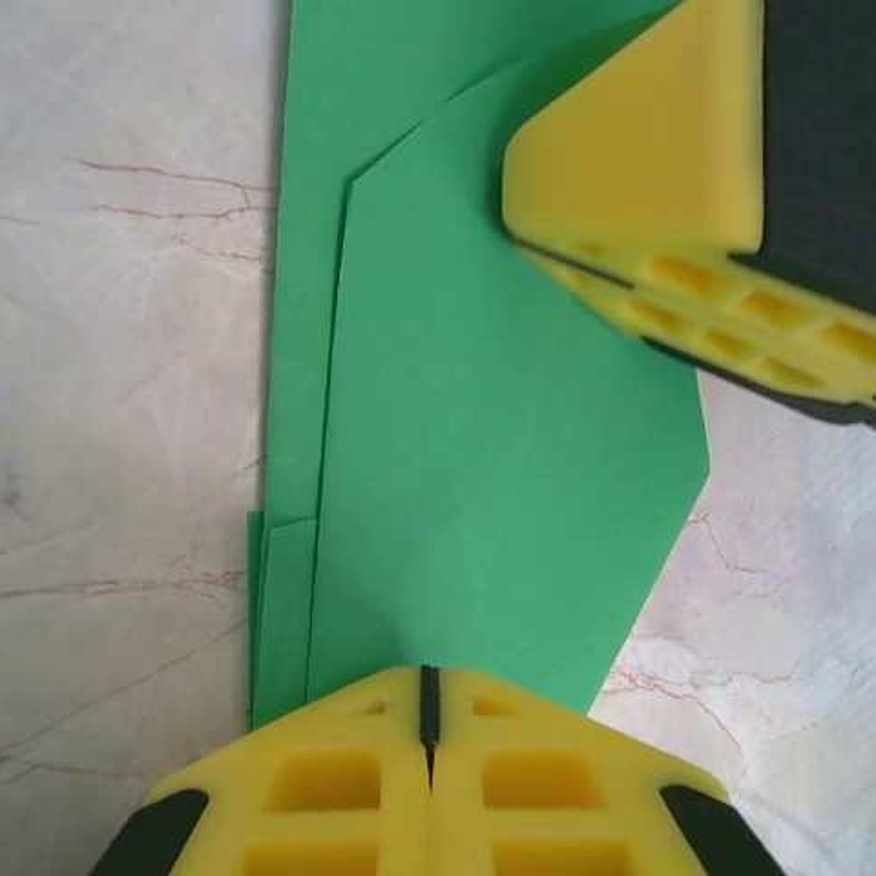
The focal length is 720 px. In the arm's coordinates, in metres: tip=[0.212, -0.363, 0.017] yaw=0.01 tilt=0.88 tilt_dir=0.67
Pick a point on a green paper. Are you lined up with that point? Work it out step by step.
Green paper: pixel (517, 448)
Where the gripper would land if it went straight down: (401, 701)
Gap right in the picture ≈ 0.019 m
Gap up in the picture ≈ 0.035 m
Picture right, in the arm's axes = (cos(yaw), sin(yaw)) = (cos(0.01), sin(0.01)) = (1.000, 0.010)
Picture up, in the arm's axes = (-sin(yaw), cos(yaw)) = (-0.010, 1.000)
Move = gap right × picture right + gap up × picture up = 0.019 × (1.000, 0.010) + 0.035 × (-0.010, 1.000) = (0.019, 0.035) m
Goal = tip + move = (0.212, -0.363) + (0.019, 0.035) = (0.231, -0.328) m
Distance to move = √(0.019² + 0.035²) = 0.040 m
Lined up (within 0.02 m)? 0.040 ≥ 0.02, so no
